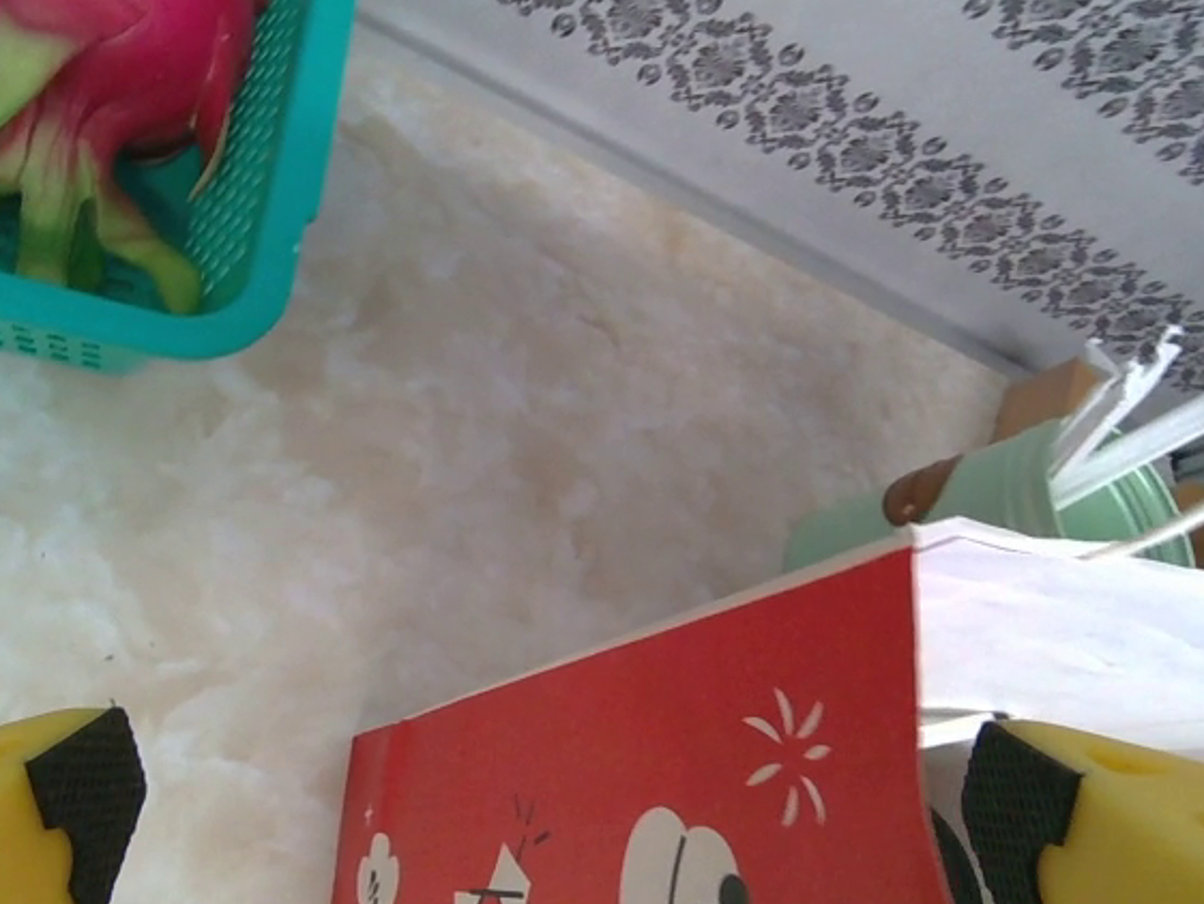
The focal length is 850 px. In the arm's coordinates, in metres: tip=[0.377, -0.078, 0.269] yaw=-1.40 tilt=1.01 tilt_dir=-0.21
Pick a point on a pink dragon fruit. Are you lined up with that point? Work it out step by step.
Pink dragon fruit: pixel (91, 35)
Going straight down, the gripper lands at: (177, 815)
Offset right in the image ≈ -0.086 m
Offset up in the image ≈ 0.236 m
Image right, in the arm's axes = (cos(yaw), sin(yaw)) = (cos(-1.40), sin(-1.40)) = (0.170, -0.985)
Image up, in the arm's axes = (-sin(yaw), cos(yaw)) = (0.985, 0.170)
Move = offset right × image right + offset up × image up = -0.086 × (0.170, -0.985) + 0.236 × (0.985, 0.170) = (0.218, 0.125) m
Target = tip + move = (0.377, -0.078) + (0.218, 0.125) = (0.595, 0.047) m
Distance to move = √(0.218² + 0.125²) = 0.251 m
Lined up (within 0.02 m)? 0.251 ≥ 0.02, so no
